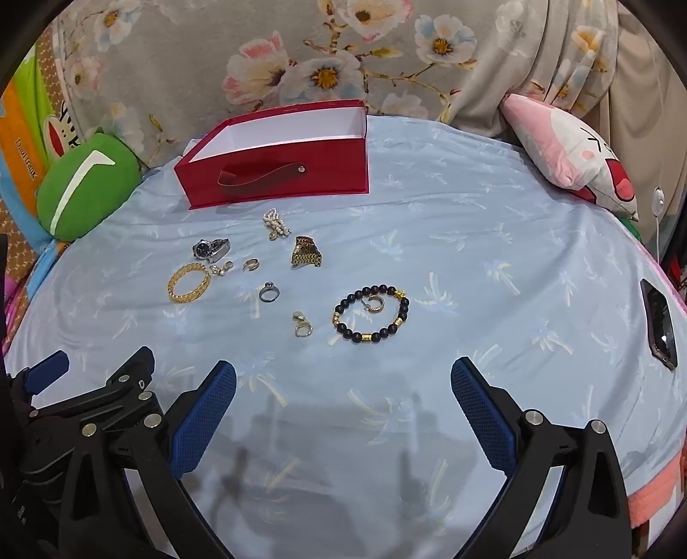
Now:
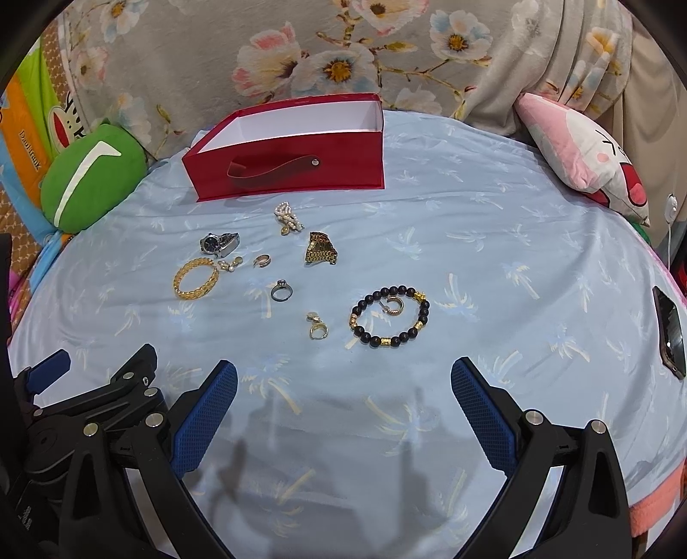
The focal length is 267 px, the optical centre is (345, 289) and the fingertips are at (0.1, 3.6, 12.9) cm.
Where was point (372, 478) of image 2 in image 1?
[356, 467]
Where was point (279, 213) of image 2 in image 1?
[267, 219]
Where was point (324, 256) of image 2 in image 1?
[309, 259]
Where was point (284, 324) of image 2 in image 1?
[272, 324]
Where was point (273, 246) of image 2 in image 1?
[261, 251]
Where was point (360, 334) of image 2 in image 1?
[342, 331]
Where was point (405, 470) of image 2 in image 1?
[387, 459]
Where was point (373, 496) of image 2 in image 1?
[357, 484]
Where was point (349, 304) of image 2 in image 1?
[332, 303]
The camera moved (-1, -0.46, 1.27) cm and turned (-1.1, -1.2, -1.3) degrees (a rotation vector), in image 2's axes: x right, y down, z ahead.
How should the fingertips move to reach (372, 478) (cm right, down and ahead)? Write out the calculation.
Match in image 1: (356, 467)
Lens distortion: too large to triangulate
Depth ≈ 13.6 cm
Right of the camera ≈ 1.7 cm
Down from the camera ≈ 11.8 cm
Offset = (right, down, depth) − fingertips = (1.7, 11.8, 13.6) − (0.1, 3.6, 12.9) = (1.6, 8.2, 0.7) cm
Between the fingers? no
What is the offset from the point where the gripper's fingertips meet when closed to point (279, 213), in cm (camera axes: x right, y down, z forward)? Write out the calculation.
Match in image 1: (267, 219)
Lens distortion: small
Without the rotation = (267, 219) rotated by (1.1, 1.2, 1.3) degrees = (274, 212)
Shift in x = 274 − 279 = -5 px, too small to triangulate
Depth ≈ 32.5 cm
Right of the camera ≈ -8.3 cm
Down from the camera ≈ -9.6 cm
Offset = (right, down, depth) − fingertips = (-8.3, -9.6, 32.5) − (0.1, 3.6, 12.9) = (-8.4, -13.2, 19.6) cm
Between the fingers? no
